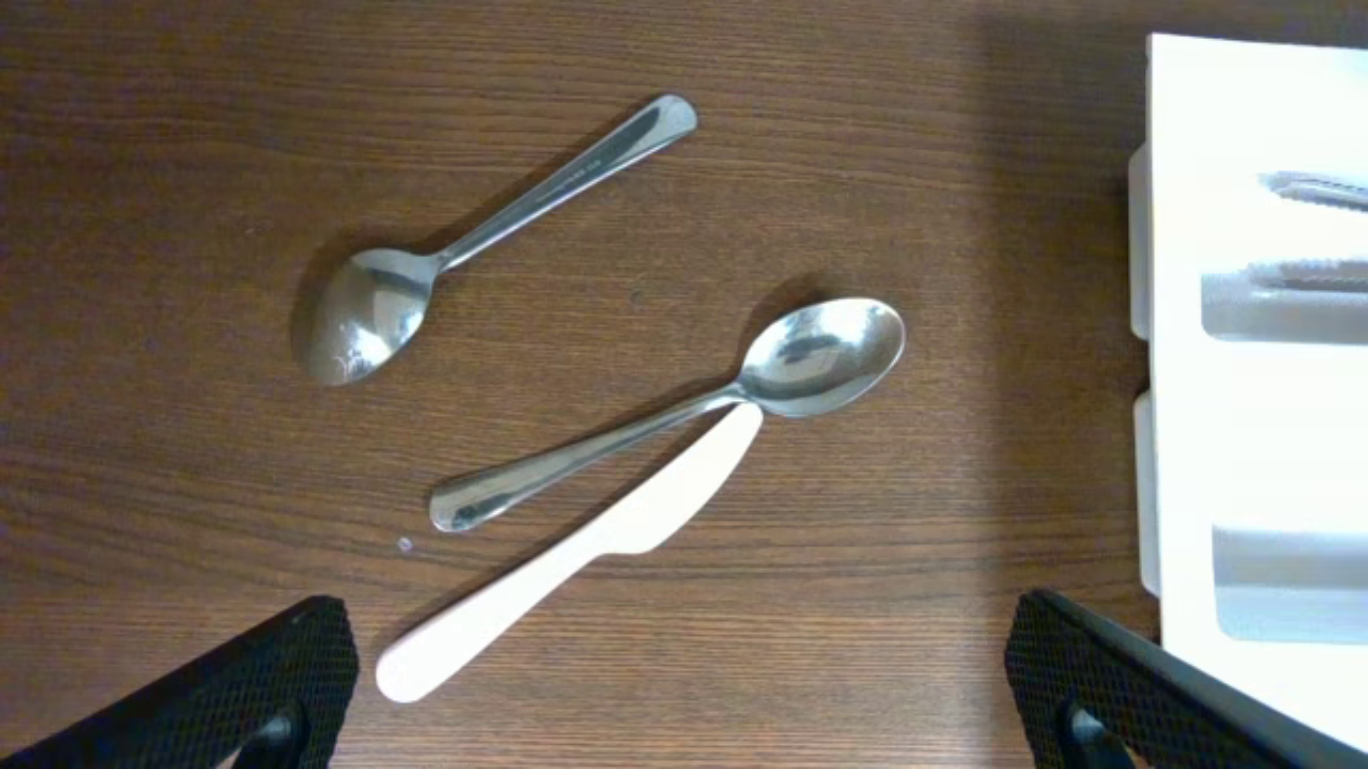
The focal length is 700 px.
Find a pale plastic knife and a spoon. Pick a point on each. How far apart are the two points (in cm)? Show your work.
Pale plastic knife: pixel (629, 530), depth ≈ 27.0 cm
Spoon: pixel (828, 349), depth ≈ 27.8 cm
Difference in the image plane ≈ 10.6 cm
Depth difference = 27.8 − 27.0 = 0.8 cm
Straight-line distance = √(difference in the image plane² + depth difference²) = √(10.6² + 0.8²) = 10.6 cm
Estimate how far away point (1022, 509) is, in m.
0.280
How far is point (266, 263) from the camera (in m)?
0.278
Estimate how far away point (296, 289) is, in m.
0.277
